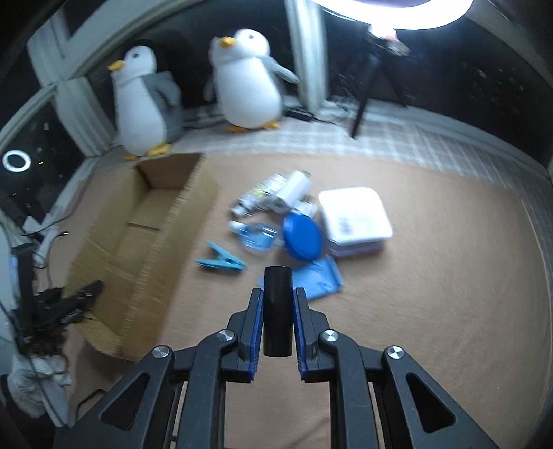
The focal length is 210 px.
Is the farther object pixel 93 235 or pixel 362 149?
pixel 362 149

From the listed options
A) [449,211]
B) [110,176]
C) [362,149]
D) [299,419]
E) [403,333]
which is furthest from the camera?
[110,176]

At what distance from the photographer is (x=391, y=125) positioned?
34.4 centimetres

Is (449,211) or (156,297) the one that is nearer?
(156,297)

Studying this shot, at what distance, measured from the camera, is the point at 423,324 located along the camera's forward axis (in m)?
0.170

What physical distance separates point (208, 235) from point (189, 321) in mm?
109

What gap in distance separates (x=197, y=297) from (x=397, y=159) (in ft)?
1.160

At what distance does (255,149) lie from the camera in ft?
1.129

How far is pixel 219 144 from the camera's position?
0.374 m

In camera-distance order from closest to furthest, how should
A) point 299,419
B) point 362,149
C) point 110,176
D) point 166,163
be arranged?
point 299,419, point 166,163, point 362,149, point 110,176

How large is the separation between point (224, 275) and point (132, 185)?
236 millimetres

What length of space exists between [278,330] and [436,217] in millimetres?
258

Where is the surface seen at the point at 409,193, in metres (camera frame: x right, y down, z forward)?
(0.184, -0.065, 0.252)

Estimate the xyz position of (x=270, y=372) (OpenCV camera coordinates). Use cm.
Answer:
(-0.7, 12.5, 17.4)

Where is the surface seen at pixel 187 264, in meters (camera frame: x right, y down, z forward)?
(-0.110, 0.030, 0.243)

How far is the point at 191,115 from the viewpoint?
45.3cm

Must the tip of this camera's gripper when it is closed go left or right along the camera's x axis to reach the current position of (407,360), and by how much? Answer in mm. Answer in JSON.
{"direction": "right", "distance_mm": 46}

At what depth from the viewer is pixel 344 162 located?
0.296 m

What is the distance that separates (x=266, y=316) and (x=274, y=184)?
0.204 m

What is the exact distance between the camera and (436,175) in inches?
10.36

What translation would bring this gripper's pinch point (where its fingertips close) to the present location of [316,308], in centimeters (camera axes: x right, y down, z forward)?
(3.7, 3.1, 7.1)

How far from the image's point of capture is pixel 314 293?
204 millimetres

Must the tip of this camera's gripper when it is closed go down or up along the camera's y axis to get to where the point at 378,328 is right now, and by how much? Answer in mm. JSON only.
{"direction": "down", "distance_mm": 50}

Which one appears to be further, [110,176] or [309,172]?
[110,176]

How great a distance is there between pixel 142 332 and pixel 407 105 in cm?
60.8

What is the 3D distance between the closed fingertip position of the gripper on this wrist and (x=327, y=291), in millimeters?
89

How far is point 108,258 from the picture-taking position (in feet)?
0.857
